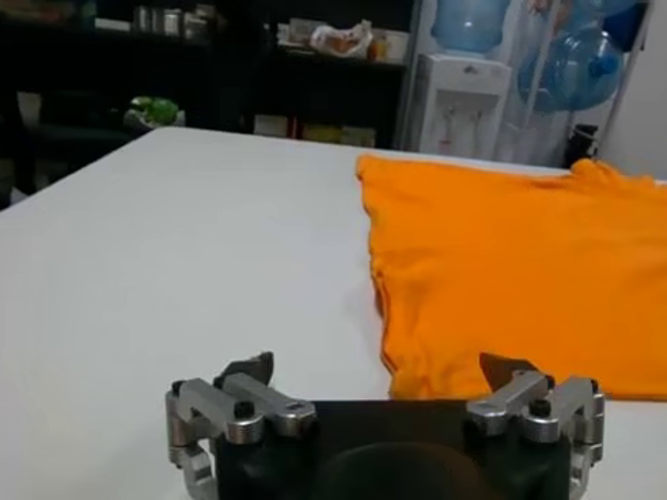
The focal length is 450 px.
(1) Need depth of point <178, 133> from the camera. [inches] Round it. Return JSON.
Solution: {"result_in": 26}
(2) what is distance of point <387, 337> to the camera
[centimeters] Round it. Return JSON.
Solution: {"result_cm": 26}
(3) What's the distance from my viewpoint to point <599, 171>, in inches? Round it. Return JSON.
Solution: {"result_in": 24}
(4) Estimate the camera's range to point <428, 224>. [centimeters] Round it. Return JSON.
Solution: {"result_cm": 43}
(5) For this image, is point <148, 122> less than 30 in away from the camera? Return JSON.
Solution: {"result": false}
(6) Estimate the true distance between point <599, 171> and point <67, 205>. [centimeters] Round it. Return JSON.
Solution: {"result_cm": 65}
